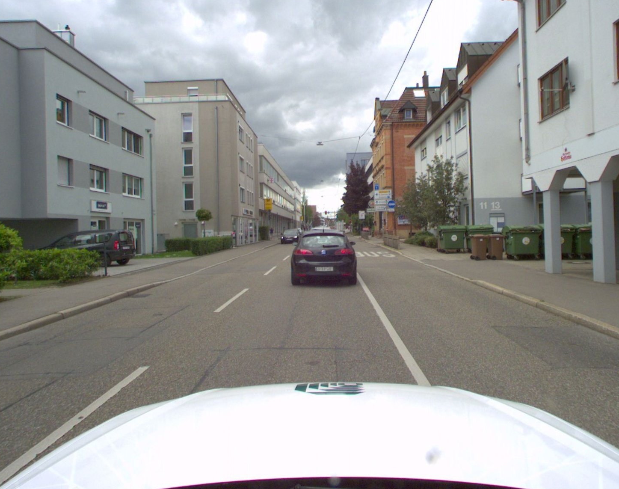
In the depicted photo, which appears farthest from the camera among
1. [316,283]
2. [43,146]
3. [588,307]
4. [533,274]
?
[43,146]

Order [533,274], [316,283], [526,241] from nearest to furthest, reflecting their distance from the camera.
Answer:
[316,283]
[533,274]
[526,241]

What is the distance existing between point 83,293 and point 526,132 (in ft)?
44.4

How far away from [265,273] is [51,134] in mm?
12172

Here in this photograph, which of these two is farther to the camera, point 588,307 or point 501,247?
point 501,247

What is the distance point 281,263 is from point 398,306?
33.6ft

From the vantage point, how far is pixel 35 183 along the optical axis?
59.1 feet

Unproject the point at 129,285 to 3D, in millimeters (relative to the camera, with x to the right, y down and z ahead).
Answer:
(-4889, 1079, 11626)

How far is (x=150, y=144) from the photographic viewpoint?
28587mm

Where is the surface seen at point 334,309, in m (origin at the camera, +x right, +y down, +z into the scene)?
(0.48, 1.15, 7.59)

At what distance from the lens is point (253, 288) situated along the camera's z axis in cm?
1071

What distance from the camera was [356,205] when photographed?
69.2 m

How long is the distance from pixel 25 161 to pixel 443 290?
710 inches

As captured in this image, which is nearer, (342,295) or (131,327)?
(131,327)

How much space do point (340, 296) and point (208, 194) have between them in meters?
26.5

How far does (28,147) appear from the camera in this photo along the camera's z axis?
18007mm

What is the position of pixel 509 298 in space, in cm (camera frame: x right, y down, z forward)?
(417, 109, 853)

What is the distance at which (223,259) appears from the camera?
70.2ft

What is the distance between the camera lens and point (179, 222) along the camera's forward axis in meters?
33.8

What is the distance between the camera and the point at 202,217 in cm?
3057

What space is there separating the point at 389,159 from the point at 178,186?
20248mm

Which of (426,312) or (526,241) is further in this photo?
(526,241)

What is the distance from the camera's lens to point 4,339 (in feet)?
22.1
